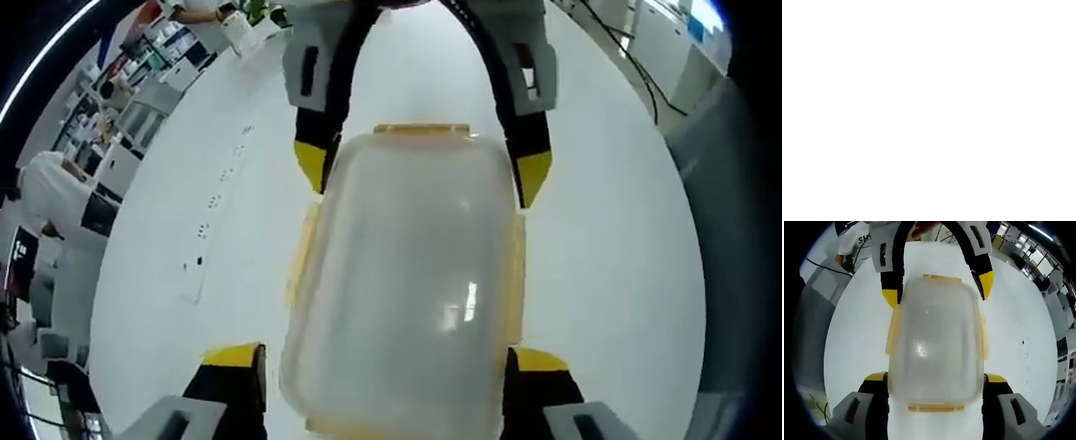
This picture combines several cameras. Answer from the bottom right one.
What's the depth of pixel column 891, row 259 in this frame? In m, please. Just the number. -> 0.070
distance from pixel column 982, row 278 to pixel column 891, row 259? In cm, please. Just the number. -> 10.1
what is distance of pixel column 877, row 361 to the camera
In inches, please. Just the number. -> 6.1
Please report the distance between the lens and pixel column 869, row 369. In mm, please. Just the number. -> 148
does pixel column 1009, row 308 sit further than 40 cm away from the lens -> no
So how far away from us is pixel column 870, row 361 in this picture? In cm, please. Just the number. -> 15.3
